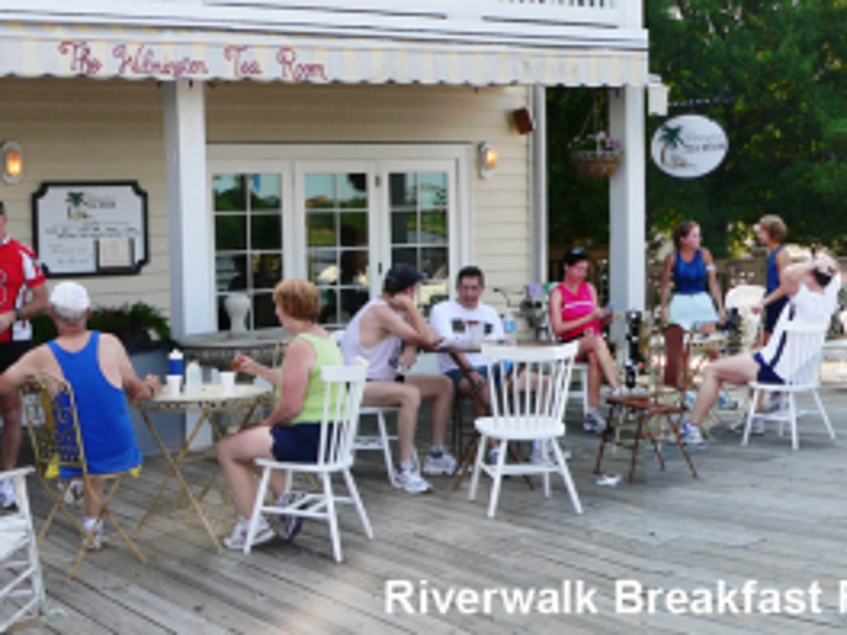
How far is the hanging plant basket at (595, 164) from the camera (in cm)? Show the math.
Opposite edges: (570, 161), (620, 161)
Actual size ~ 35.1 cm
Size in the image = 620 - 570 = 50 px
Focal length ~ 1280 px
Depth = focal length * actual size / size in the image = 1280 * 35.1 / 50 = 898.6 cm
